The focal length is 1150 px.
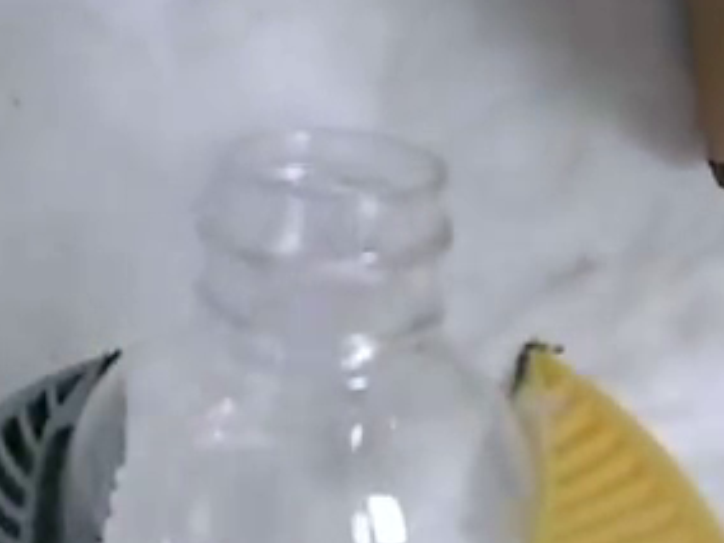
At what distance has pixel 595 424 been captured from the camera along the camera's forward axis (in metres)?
0.12

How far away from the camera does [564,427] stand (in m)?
0.12

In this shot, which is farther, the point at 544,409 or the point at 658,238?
the point at 658,238

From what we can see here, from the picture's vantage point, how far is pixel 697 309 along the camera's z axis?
163 millimetres

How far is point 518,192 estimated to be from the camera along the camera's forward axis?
0.16 meters

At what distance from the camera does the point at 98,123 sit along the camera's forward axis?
0.15 m

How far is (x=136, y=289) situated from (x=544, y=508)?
0.06 m

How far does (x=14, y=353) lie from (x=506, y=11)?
0.259 ft

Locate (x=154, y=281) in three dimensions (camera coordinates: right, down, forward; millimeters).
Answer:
(-27, 1, 149)

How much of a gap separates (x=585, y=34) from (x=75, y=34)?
0.07m

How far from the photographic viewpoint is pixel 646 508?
0.11m

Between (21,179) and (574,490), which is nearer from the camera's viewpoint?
(574,490)

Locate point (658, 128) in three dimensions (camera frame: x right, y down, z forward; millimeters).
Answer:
(40, -19, 160)

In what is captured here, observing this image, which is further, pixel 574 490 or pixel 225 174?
pixel 225 174

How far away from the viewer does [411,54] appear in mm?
153

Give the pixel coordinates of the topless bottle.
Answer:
(314, 518)

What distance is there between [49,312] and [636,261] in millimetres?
79

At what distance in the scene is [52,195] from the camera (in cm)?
14.5
